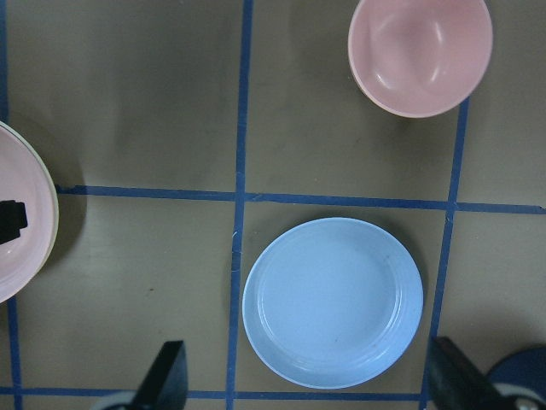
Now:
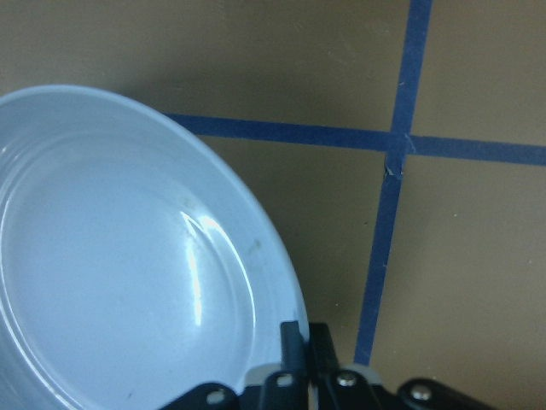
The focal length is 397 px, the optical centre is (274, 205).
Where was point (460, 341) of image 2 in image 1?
[483, 301]
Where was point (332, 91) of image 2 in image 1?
[422, 184]
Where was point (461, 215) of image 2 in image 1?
[479, 237]
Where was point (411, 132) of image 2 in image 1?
[456, 201]
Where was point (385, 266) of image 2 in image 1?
[447, 265]
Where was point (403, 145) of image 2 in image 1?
[453, 207]
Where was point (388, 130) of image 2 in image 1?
[446, 200]
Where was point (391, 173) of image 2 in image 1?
[448, 220]
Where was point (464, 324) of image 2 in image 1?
[484, 292]
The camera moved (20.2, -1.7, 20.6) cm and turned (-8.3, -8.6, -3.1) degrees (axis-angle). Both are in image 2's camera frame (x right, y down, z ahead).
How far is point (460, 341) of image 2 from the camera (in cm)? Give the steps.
In image 1: (483, 301)
Lens distortion: small
Corrected for the turn = (483, 301) rotated by (8.3, 8.6, 3.1) degrees = (554, 261)
Shift in x = 554 - 460 = 94 px
Pixels from centre = 554 - 274 = 280 px
Depth = (focal length * move right - pixels from centre * move ahead) / shift = (397 * 20.2 - 280 * 20.6) / 94 = (8019.4 - 5768) / 94 = 2251.4 / 94 = 24.0 cm
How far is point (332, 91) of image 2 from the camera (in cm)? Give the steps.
In image 1: (422, 184)
Lens distortion: small
Corrected for the turn = (422, 184) rotated by (8.3, 8.6, 3.1) degrees = (501, 132)
Shift in x = 501 - 332 = 169 px
Pixels from centre = 501 - 274 = 227 px
Depth = (focal length * move right - pixels from centre * move ahead) / shift = (397 * 20.2 - 227 * 20.6) / 169 = (8019.4 - 4676.2) / 169 = 3343.2 / 169 = 19.8 cm
